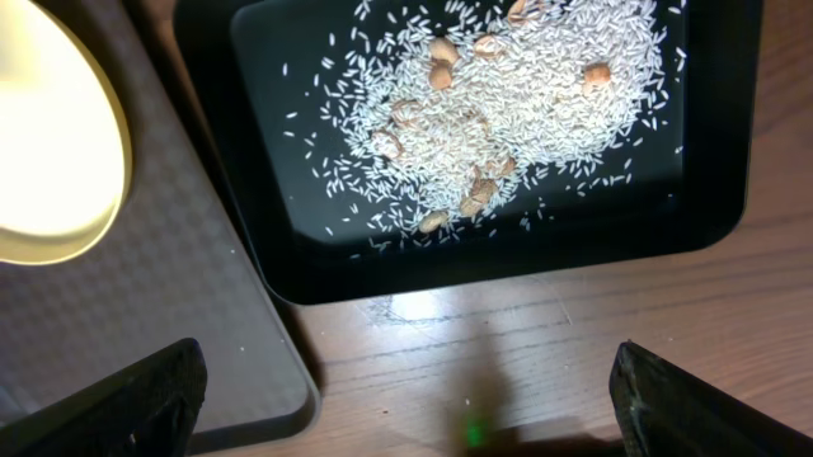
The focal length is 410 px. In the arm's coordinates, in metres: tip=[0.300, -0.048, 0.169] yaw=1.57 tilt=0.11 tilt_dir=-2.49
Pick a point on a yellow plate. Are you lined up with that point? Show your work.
Yellow plate: pixel (66, 154)
Going straight down, the gripper lands at: (422, 187)
Error right in the image ≈ -0.241 m
Error up in the image ≈ 0.018 m
Image right, in the arm's axes = (cos(yaw), sin(yaw)) = (cos(1.57), sin(1.57)) = (0.001, 1.000)
Image up, in the arm's axes = (-sin(yaw), cos(yaw)) = (-1.000, 0.001)
Move = error right · image right + error up · image up = -0.241 · (0.001, 1.000) + 0.018 · (-1.000, 0.001) = (-0.018, -0.241) m
New position = tip + move = (0.300, -0.048) + (-0.018, -0.241) = (0.282, -0.289) m
Length of the move = √((-0.018)² + (-0.241)²) = 0.242 m
Lined up (within 0.02 m)? 0.242 ≥ 0.02, so no
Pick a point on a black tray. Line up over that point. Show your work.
Black tray: pixel (667, 215)
Going straight down, the gripper lands at: (422, 187)
Error right in the image ≈ 0.151 m
Error up in the image ≈ -0.014 m
Image right, in the arm's axes = (cos(yaw), sin(yaw)) = (cos(1.57), sin(1.57)) = (0.001, 1.000)
Image up, in the arm's axes = (-sin(yaw), cos(yaw)) = (-1.000, 0.001)
Move = error right · image right + error up · image up = 0.151 · (0.001, 1.000) + (-0.014) · (-1.000, 0.001) = (0.014, 0.151) m
New position = tip + move = (0.300, -0.048) + (0.014, 0.151) = (0.314, 0.103) m
Length of the move = √(0.014² + 0.151²) = 0.152 m
Lined up to begin with (within 0.02 m)? 0.152 ≥ 0.02, so no
